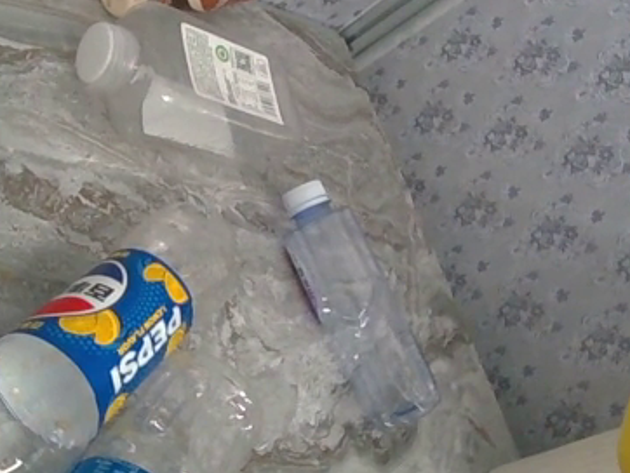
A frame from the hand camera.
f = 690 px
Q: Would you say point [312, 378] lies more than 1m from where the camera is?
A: no
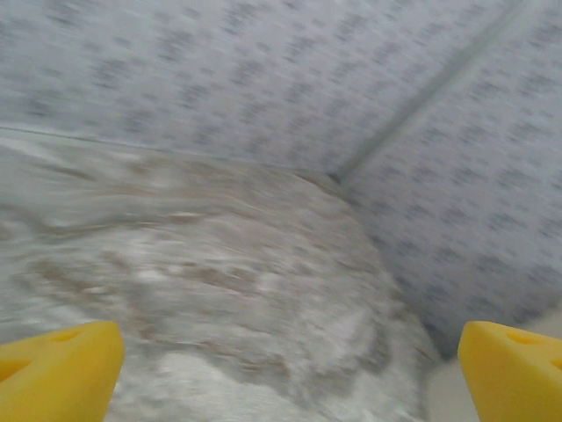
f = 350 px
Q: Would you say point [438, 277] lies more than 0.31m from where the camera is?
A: yes
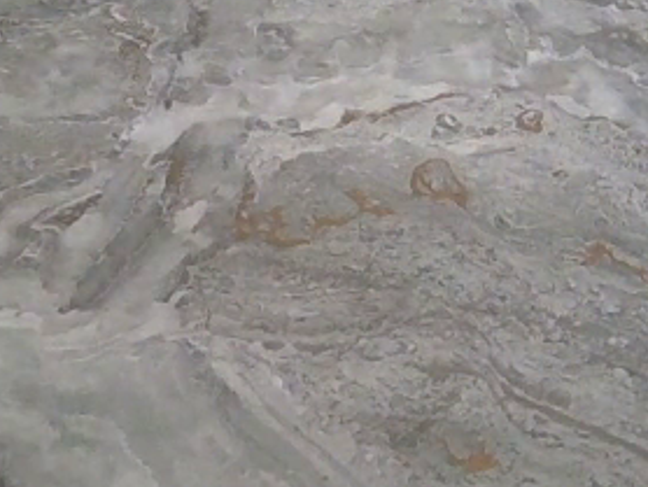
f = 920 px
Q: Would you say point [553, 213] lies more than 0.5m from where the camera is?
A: no
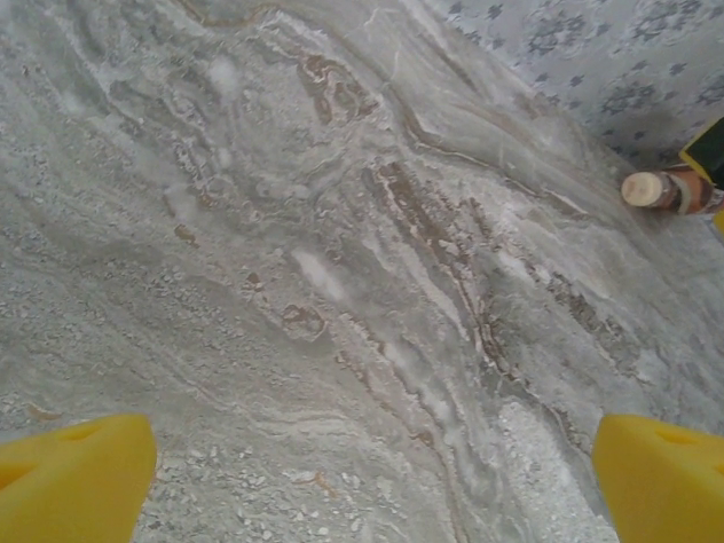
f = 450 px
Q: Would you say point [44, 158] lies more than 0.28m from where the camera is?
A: no
